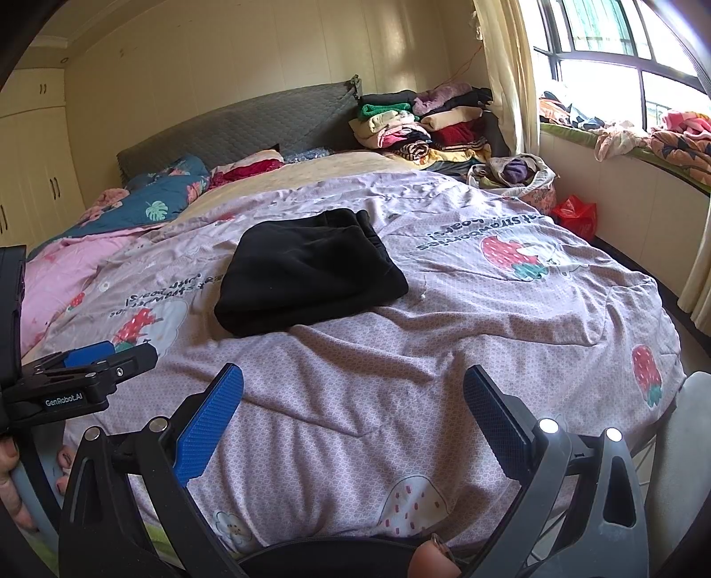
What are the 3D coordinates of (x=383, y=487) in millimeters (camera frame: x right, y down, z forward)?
(20, 134, 150)

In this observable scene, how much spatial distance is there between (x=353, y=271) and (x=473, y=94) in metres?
2.050

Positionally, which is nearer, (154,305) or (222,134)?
(154,305)

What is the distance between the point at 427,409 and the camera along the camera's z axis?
0.190 meters

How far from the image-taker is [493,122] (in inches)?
56.40

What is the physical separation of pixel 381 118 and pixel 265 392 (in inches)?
69.66

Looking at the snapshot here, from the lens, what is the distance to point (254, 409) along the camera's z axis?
0.204 meters

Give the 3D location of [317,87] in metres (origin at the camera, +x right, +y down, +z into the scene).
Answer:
(-0.296, -1.668, 1.761)

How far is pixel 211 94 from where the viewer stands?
165.1 cm

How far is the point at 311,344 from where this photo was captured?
25.3cm

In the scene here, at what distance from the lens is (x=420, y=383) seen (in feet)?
0.677

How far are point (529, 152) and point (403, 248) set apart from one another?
1684 millimetres

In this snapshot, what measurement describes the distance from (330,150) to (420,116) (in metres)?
0.721

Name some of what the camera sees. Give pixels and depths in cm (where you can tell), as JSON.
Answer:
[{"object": "cream wardrobe doors", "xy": [31, 187]}, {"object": "red plastic bag", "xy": [575, 216], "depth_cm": 105.8}, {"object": "floral cloth basket", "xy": [544, 193], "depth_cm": 114.0}]

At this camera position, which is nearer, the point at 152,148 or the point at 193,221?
the point at 193,221

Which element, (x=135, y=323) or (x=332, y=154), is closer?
(x=135, y=323)

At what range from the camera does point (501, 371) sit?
0.188 metres

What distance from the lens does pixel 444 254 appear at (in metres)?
0.354
